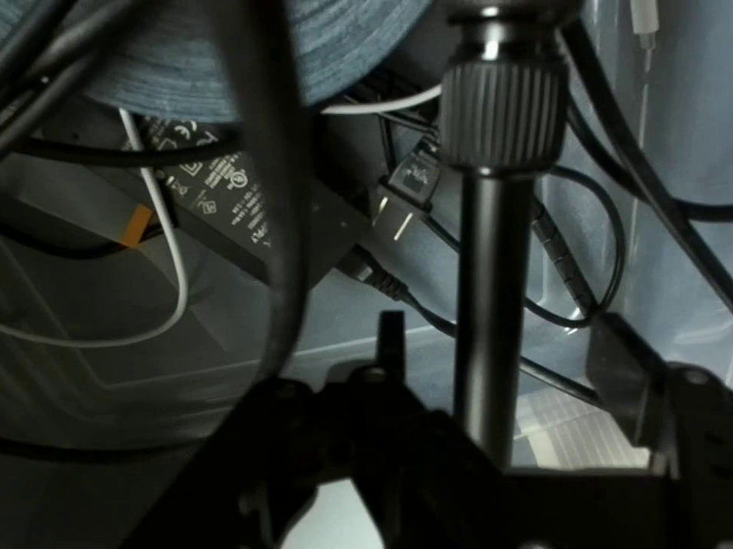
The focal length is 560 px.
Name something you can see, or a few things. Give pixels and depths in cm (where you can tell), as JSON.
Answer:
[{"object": "stick", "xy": [492, 290]}, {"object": "power adapter", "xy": [242, 206], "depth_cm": 20.2}]

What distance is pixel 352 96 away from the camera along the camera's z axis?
0.202 m

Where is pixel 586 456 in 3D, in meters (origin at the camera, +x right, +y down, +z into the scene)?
(0.105, 0.087, 0.264)

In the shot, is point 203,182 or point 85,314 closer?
point 203,182

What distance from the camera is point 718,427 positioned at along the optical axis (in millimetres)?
93

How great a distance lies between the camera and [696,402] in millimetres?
103

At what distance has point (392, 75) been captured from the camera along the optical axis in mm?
202

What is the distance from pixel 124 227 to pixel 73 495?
15.6cm

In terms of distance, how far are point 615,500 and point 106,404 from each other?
0.912ft

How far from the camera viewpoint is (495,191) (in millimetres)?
126

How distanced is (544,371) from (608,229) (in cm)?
7.2

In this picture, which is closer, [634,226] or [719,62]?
[719,62]

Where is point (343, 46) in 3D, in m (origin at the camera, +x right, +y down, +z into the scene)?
(-0.006, -0.060, 0.147)

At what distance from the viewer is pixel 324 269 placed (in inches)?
8.77

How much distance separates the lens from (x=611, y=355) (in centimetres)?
14.2

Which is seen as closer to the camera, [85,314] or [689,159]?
[689,159]

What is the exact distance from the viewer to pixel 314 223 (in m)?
0.211

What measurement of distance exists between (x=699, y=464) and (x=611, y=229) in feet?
0.616
